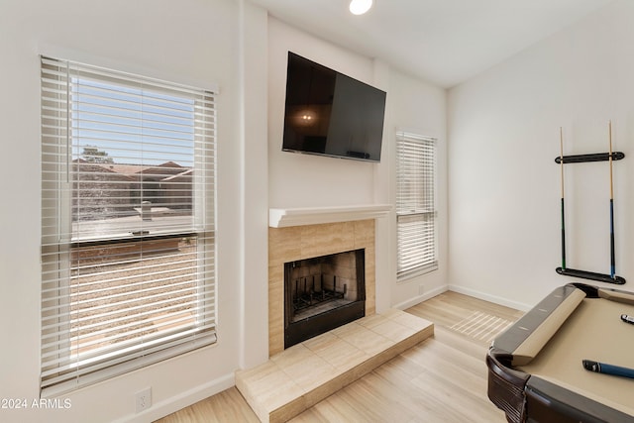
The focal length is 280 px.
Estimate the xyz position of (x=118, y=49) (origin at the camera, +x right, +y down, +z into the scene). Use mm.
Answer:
(-1183, -968, 1646)

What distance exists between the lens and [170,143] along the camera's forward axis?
72.8 inches

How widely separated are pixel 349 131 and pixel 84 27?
6.33 ft

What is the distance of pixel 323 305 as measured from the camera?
2.76 metres

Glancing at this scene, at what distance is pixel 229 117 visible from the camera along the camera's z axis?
2.04m

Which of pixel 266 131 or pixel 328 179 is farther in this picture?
pixel 328 179

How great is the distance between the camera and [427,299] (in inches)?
149

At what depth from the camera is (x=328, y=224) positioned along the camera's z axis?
2.62 metres

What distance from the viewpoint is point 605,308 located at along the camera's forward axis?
1.59m

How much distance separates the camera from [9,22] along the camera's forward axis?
138cm

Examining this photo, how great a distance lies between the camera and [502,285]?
3.59 meters

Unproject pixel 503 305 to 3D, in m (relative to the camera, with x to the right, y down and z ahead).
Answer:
(2.41, 1.21, 3.56)

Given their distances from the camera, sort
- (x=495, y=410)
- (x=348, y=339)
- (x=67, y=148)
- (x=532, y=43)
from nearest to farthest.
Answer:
(x=67, y=148), (x=495, y=410), (x=348, y=339), (x=532, y=43)

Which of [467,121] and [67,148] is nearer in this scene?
[67,148]

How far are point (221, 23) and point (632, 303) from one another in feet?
10.5

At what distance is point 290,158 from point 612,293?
2.39 meters

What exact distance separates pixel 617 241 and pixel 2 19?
16.0 ft

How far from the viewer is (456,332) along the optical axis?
290 cm

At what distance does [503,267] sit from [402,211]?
1.52m

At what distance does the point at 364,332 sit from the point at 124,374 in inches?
74.2

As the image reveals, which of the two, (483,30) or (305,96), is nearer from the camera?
(305,96)

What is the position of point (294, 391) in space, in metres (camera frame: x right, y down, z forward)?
(-0.15, 1.21, 1.86)

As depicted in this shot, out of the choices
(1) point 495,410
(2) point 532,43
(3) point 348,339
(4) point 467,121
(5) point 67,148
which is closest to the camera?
(5) point 67,148
